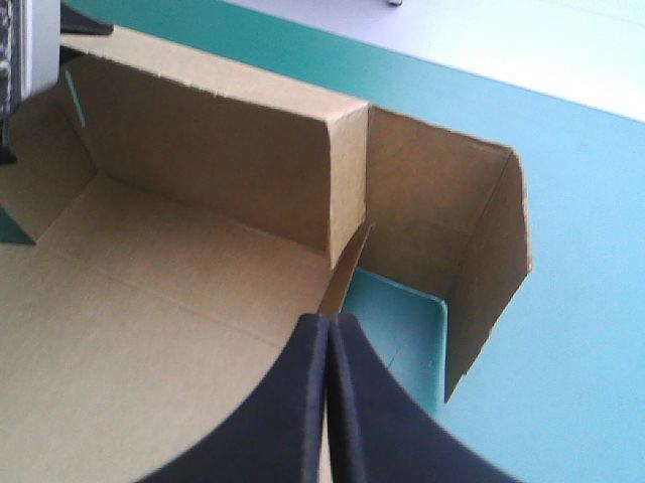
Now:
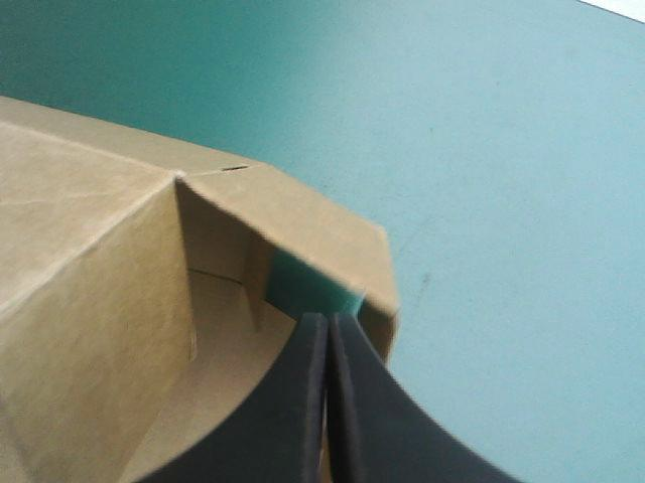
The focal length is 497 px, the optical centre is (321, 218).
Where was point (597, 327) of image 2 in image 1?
[636, 387]
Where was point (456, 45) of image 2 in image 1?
hidden
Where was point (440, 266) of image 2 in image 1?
hidden
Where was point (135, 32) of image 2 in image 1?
hidden
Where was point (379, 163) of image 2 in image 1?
hidden
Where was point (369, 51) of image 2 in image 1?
hidden
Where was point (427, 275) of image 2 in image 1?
hidden
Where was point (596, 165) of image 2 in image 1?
[617, 239]
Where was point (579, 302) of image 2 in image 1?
[617, 363]
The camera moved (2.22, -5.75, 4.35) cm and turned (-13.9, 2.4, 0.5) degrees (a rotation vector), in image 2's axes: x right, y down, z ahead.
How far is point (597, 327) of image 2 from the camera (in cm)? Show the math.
Same point in image 1: (636, 387)
Lens distortion: small
Without the rotation = (636, 387) rotated by (13.9, -2.4, -0.5) degrees = (594, 256)
Shift in y = 256 - 327 = -71 px
Pixels from centre = 256 - 218 = 38 px
Depth = (focal length * move down - pixels from centre * move ahead) / shift = (497 * (-5.75) - 38 * 4.35) / (-71) = (-2857.75 - 165.3) / (-71) = -3023.05 / (-71) = 42.6 cm
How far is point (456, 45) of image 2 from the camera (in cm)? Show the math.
Same point in image 1: hidden, so can't triangulate
Depth: about 50.9 cm
